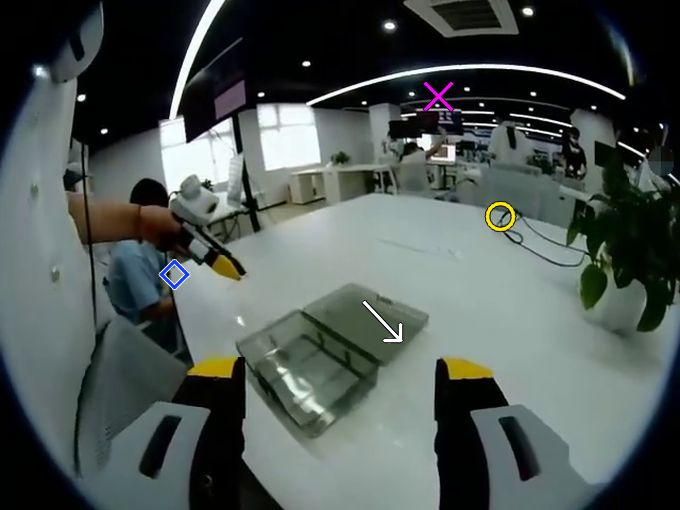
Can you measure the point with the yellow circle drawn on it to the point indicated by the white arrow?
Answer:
approx. 86.4 cm
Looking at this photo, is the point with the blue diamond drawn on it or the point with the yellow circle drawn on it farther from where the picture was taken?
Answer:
the point with the yellow circle drawn on it
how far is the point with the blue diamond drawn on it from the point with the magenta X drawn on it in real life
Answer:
approx. 652.3 cm
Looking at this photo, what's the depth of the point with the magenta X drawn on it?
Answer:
approx. 432.9 cm
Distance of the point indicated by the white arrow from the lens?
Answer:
approx. 28.3 cm
